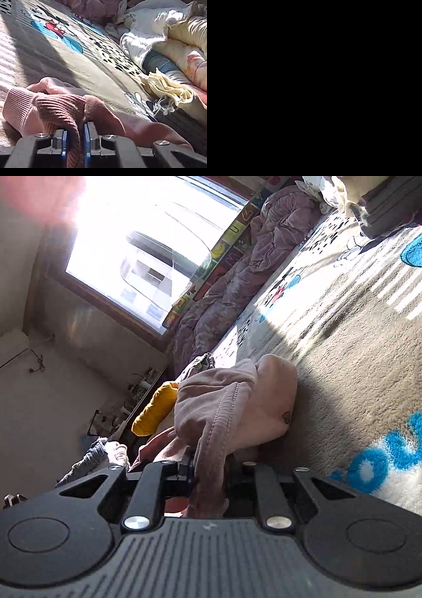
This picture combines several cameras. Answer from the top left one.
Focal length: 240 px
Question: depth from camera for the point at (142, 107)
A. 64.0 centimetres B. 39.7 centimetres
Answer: A

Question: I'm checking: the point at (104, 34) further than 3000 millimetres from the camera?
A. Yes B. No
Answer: B

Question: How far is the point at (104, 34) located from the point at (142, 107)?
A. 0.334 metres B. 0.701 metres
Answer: B

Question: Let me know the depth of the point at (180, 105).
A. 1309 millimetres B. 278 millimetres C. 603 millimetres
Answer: C

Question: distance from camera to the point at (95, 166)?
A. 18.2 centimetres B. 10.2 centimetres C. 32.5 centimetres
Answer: B

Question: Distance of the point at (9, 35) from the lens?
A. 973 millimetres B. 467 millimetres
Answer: B

